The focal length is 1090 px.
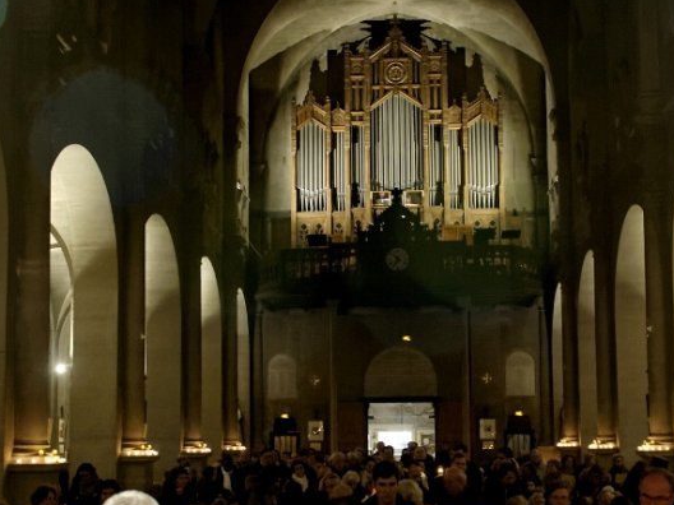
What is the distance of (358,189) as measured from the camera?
32.2 meters

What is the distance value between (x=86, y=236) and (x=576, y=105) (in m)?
10.7

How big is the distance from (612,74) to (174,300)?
8.42 metres

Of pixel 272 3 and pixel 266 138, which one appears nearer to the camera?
pixel 272 3

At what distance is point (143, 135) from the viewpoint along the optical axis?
1685cm

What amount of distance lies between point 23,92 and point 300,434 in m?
18.2

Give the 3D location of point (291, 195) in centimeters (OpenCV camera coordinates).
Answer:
(-133, -165, 3227)

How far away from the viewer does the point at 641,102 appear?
15.6 meters

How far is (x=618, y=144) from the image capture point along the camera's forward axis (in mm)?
17866

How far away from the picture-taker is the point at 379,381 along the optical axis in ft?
96.6

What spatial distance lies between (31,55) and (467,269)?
17102 mm

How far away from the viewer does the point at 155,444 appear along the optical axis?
18.9m

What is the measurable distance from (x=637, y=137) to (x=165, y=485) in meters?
8.63

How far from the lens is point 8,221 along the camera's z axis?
11725 millimetres

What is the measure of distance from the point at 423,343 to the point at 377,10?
8856 mm

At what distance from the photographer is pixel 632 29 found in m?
16.8

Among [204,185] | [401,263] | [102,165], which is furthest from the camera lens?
[401,263]

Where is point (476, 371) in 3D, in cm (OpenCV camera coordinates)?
(377, 322, 2909)

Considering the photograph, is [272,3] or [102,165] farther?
[272,3]

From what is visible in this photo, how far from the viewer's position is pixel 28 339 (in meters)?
12.1

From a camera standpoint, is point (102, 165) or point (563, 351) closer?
point (102, 165)

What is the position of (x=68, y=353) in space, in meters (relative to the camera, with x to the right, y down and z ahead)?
(-6.96, 2.64, 28.14)

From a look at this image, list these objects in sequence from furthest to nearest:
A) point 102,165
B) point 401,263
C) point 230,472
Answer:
point 401,263 > point 230,472 > point 102,165
